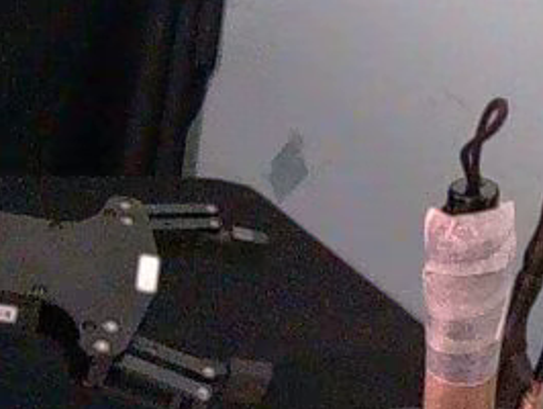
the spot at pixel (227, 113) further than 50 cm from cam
Yes
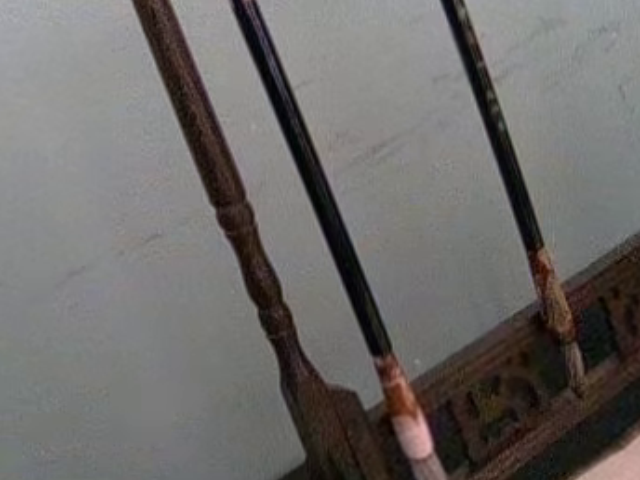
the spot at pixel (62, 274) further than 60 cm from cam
No
